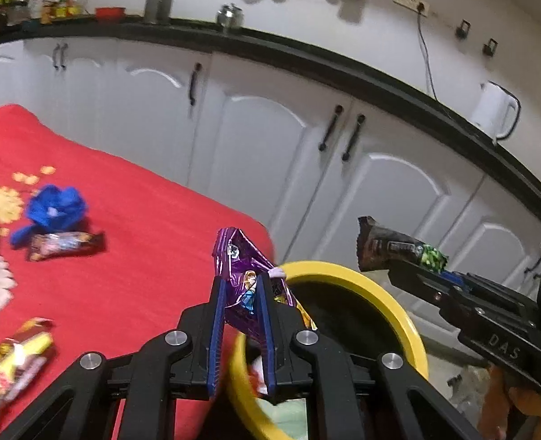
Estimate how far from the lens the yellow-rimmed bin near [411, 325] is. (in inches)

The depth is 13.4 inches.

Estimate the camera's range to the spot at pixel [222, 136]. (in inches)

Its depth is about 29.9 inches.

distance from camera to the blue crumpled wad near [57, 206] (inches)?

Close to 8.0 inches.

Distance between the blue crumpled wad near [57, 206] and the red flowered cloth near [149, 249] please
(in inches)

Somewhere around 4.0 inches.

How far apart are the dark bar wrapper near [66, 244] and the crumpled purple snack wrapper near [234, 247] in real space, point to point (inches)?

6.8 inches or so.

How far does the spot at pixel [58, 49] sit from the spot at pixel [183, 128] (inches)?

roughly 31.3 inches

